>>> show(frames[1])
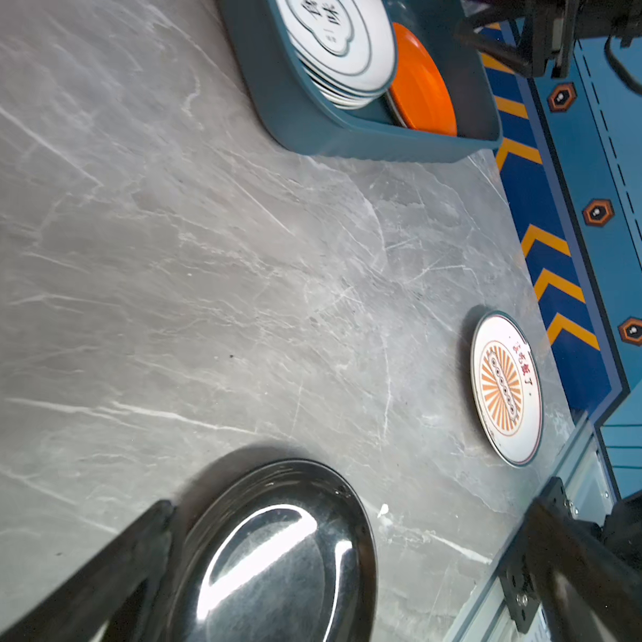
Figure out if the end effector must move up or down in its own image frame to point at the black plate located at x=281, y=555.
Camera frame says down.
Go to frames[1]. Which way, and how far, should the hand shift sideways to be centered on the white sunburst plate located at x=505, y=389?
That's 204 mm right.
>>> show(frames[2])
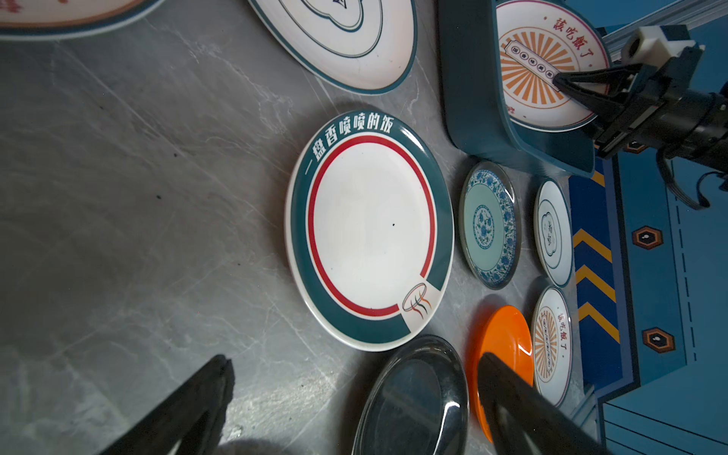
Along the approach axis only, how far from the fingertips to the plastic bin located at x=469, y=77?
The plastic bin located at x=469, y=77: 232 mm.
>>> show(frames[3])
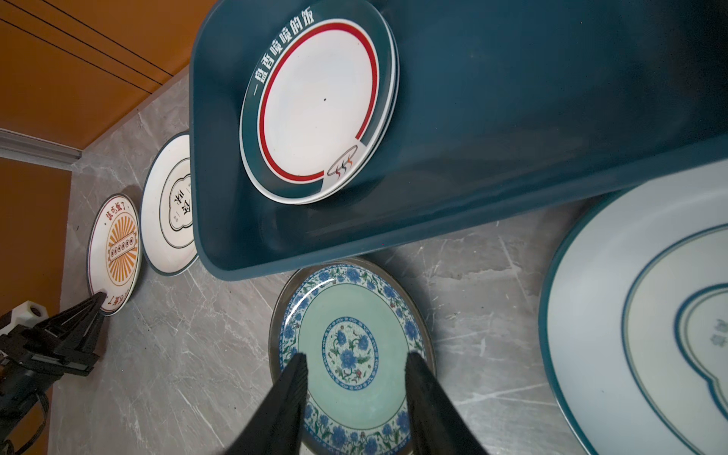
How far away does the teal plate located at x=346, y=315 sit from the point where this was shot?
That's 221 mm.
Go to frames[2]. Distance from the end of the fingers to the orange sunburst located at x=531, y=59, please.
roughly 407 mm
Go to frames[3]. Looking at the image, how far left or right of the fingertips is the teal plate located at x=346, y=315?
Approximately 6 mm left.
